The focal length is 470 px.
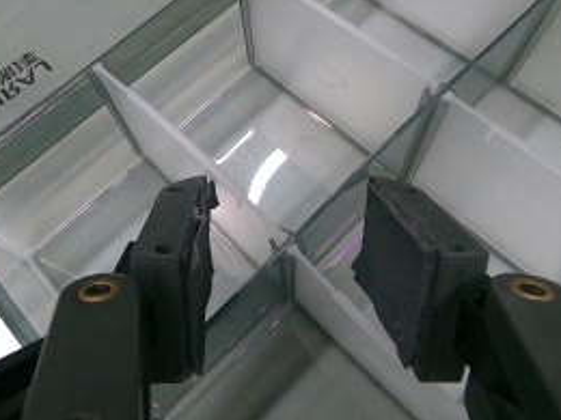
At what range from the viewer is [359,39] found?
11.1cm

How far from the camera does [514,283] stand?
0.219 ft

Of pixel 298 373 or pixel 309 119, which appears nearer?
pixel 298 373

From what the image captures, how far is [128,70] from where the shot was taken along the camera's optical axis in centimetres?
11.9

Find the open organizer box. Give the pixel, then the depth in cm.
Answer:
[318,78], 13.6 cm

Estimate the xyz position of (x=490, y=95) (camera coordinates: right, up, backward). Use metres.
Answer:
(0.066, 0.036, -0.152)

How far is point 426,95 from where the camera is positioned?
0.11m

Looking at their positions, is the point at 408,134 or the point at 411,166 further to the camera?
the point at 411,166

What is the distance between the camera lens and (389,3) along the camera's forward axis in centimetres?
16.3

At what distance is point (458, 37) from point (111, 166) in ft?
0.39

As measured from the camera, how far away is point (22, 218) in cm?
14.0

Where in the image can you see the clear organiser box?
(264, 171)

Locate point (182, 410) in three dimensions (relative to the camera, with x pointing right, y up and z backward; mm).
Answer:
(-25, -51, -117)

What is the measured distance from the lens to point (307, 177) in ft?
0.47

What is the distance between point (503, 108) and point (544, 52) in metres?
0.02

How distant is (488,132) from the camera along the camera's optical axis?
10.1 centimetres

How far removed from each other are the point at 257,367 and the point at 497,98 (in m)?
0.11

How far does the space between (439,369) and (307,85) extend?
95mm

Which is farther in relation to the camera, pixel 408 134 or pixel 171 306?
pixel 408 134
